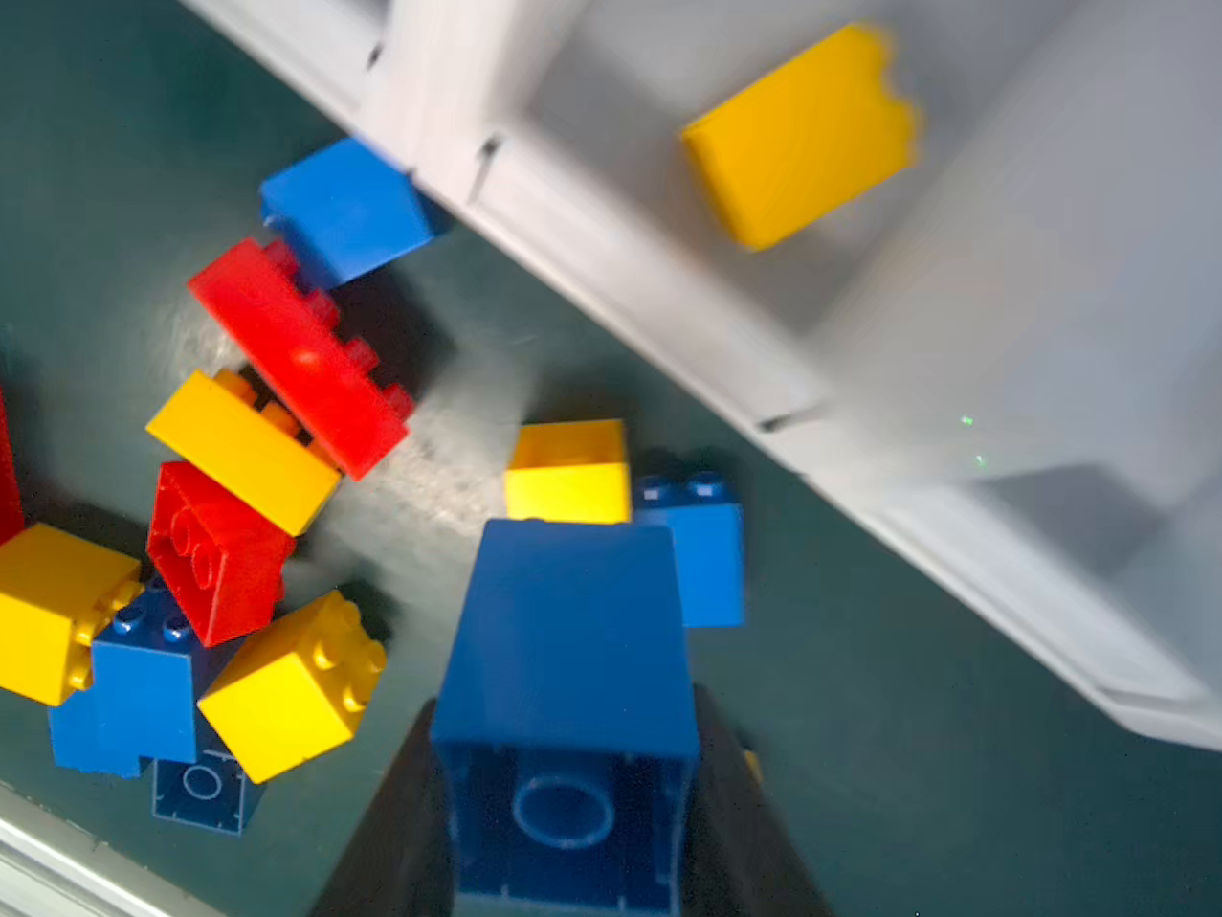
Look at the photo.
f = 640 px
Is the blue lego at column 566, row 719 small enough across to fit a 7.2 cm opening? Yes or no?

Yes.

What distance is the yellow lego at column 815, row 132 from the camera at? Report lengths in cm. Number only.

14.3

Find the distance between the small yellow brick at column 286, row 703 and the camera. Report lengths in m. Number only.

0.195

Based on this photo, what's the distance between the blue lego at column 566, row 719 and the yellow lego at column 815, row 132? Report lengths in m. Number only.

0.124

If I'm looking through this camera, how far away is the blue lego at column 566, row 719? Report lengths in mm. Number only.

77

